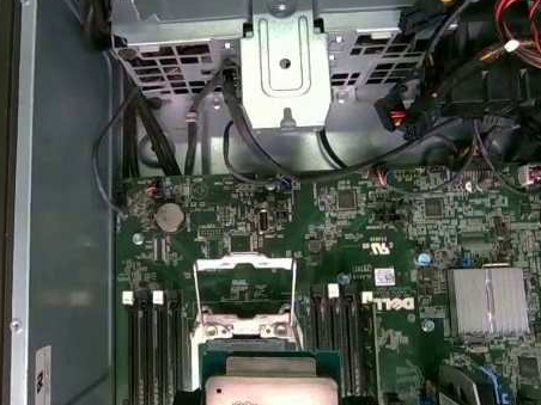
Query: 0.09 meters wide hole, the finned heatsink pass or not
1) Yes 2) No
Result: 1
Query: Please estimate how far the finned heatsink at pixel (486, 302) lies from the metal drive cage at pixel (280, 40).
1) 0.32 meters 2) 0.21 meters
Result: 2
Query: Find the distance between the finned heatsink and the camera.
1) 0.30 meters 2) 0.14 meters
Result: 1
